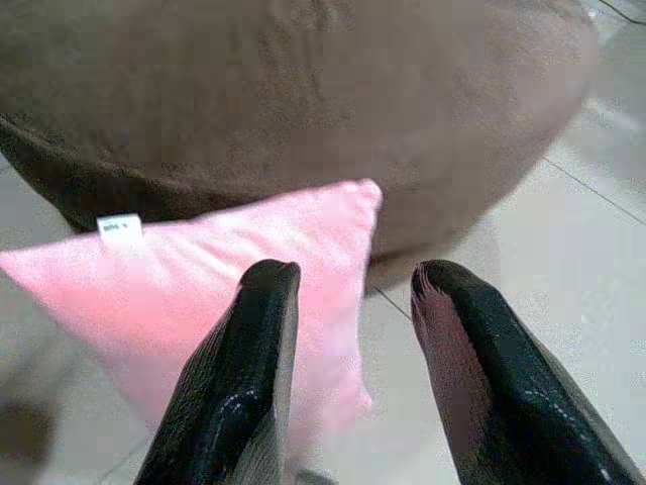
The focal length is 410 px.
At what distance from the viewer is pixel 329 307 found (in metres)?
0.323

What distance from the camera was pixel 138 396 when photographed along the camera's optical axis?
13.49 inches

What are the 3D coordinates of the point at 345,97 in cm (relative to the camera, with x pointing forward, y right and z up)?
(34.4, 2.1, 11.7)

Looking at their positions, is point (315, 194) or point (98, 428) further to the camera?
point (98, 428)

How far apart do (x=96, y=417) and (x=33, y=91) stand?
0.412 metres

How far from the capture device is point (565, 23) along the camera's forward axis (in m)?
0.485

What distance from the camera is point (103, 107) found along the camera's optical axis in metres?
0.324

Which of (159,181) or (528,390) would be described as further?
(159,181)

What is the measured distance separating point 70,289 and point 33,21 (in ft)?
0.821

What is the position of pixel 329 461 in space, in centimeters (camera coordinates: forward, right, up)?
(52.8, 1.1, -29.5)

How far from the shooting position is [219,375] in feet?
0.199

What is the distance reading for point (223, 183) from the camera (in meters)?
0.324

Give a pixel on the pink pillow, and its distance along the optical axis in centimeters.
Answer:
[131,283], 28.4 centimeters

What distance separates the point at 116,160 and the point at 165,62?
0.091 m

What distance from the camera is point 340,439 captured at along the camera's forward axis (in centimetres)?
54.4

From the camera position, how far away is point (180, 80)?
330 mm

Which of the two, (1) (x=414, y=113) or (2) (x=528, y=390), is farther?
(1) (x=414, y=113)

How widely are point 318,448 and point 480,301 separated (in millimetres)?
534
